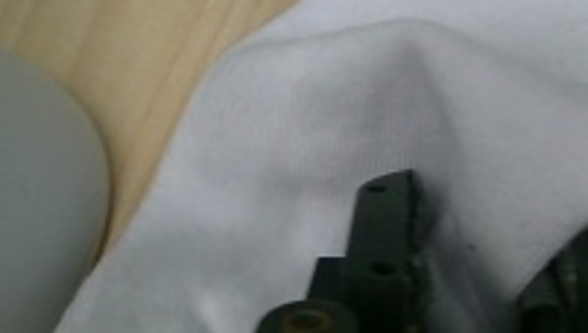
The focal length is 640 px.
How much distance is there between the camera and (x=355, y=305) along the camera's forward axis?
0.075 metres

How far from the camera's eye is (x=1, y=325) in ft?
0.398

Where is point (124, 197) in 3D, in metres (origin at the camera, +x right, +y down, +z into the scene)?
(-0.034, 0.007, 0.140)

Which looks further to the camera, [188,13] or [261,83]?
[188,13]

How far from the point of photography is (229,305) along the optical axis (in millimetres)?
106

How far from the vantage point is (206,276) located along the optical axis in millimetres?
107

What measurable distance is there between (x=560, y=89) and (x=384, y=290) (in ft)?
0.134

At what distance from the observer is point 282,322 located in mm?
71

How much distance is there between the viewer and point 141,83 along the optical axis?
143 millimetres

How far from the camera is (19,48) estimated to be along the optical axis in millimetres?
158

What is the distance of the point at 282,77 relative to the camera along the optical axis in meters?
0.103

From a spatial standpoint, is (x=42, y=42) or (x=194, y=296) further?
(x=42, y=42)

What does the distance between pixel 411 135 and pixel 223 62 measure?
1.68 inches

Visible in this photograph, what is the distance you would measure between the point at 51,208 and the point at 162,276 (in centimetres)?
2.9

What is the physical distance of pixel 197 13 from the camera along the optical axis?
0.141m

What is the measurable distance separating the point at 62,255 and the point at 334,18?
0.065 meters

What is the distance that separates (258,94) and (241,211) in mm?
19

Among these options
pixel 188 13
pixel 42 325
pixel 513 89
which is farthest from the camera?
pixel 188 13

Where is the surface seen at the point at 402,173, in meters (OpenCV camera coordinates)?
(0.017, 0.001, 0.096)

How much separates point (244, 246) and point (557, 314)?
0.171ft

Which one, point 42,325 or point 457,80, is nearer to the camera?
point 457,80

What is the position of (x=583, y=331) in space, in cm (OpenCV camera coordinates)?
(3.4, 1.9, 6.9)

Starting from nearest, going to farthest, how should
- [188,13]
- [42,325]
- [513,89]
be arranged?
1. [513,89]
2. [42,325]
3. [188,13]
